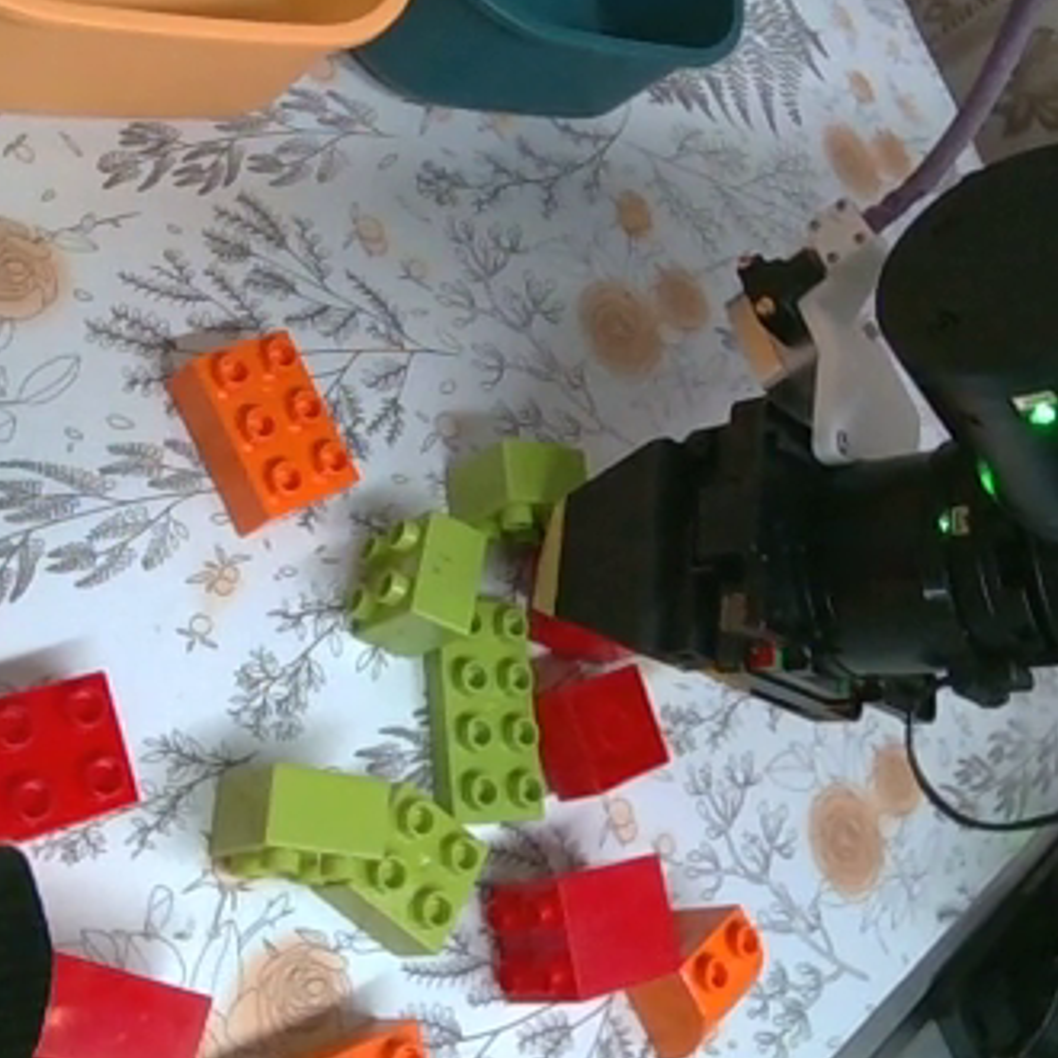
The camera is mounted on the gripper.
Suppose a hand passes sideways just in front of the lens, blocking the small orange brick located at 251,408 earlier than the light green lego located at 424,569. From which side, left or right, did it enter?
left
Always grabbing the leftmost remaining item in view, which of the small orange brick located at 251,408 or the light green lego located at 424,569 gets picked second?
the light green lego
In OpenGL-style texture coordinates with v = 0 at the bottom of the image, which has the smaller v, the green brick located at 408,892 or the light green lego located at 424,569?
the green brick
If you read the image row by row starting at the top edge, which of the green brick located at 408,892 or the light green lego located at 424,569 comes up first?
the light green lego
